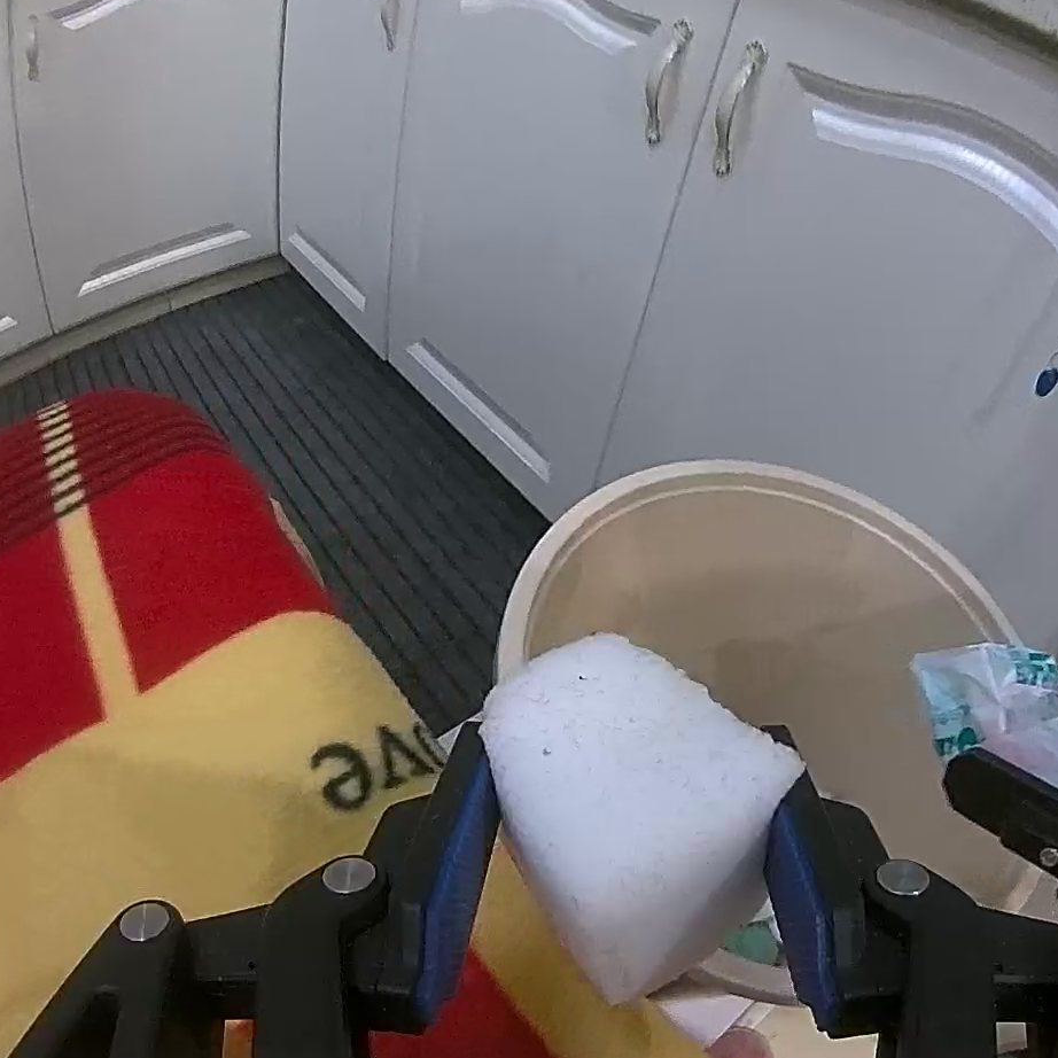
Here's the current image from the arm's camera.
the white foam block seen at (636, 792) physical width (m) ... 0.044
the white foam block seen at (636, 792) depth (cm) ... 10.5
